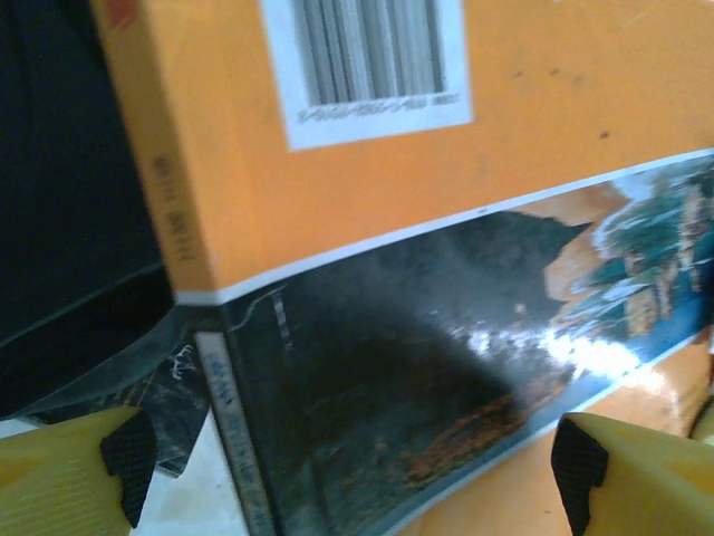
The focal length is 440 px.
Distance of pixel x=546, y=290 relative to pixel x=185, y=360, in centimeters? 29.5
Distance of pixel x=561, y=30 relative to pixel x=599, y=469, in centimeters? 8.1
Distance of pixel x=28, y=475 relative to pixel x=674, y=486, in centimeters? 9.4
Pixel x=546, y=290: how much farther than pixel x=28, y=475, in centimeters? 2.8
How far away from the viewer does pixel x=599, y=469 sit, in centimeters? 7.8
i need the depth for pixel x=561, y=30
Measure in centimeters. 8.1
